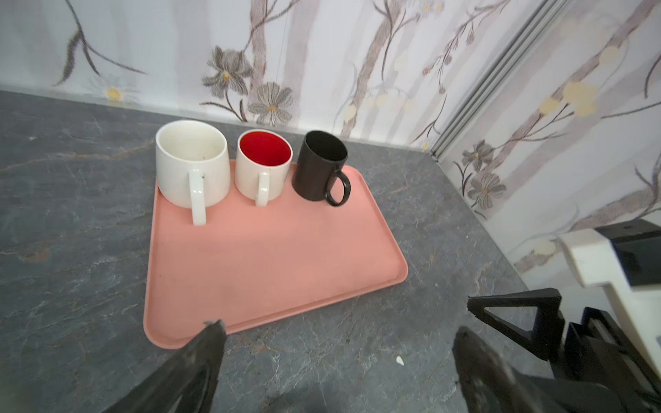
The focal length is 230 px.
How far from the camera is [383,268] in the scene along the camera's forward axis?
0.411 metres

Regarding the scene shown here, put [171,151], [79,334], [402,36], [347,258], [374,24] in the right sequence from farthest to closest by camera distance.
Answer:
[402,36]
[374,24]
[347,258]
[171,151]
[79,334]

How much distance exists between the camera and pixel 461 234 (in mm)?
571

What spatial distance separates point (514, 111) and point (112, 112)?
920 mm

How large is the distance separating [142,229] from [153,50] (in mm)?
309

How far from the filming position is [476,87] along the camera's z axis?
70.9cm

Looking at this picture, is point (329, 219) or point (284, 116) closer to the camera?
point (329, 219)

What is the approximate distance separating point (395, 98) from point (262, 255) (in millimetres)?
538

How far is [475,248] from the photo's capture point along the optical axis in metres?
0.561

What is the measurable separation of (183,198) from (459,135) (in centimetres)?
81.1

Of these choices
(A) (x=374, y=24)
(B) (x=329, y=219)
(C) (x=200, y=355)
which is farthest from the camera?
(A) (x=374, y=24)

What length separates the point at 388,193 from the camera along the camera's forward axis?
1.832ft

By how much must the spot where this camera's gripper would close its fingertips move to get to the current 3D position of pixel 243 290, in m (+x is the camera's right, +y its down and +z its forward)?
(-0.123, 0.055, 0.207)

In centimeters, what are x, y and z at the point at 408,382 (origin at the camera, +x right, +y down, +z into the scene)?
(9.6, 22.8, 31.5)

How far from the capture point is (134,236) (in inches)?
11.55

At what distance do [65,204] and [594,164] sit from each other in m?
0.941

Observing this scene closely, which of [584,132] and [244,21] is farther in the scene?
[584,132]

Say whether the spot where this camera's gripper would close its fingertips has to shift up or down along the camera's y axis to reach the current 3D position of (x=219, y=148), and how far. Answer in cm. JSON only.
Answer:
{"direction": "up", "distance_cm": 12.6}

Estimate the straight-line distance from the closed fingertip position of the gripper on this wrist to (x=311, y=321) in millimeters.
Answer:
244

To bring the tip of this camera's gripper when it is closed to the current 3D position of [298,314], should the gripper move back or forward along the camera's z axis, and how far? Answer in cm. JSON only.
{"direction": "forward", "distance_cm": 21.9}

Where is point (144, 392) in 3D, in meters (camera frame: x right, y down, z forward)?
(-0.051, 0.046, 0.060)

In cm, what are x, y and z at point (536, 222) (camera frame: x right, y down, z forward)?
(51.8, 4.4, 60.2)

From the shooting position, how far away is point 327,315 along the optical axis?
1.073 feet

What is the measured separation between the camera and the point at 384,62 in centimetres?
56.1

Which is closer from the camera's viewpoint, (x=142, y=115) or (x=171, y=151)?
(x=171, y=151)

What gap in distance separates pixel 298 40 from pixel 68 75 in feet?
1.310

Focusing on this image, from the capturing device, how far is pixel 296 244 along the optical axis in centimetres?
37.3
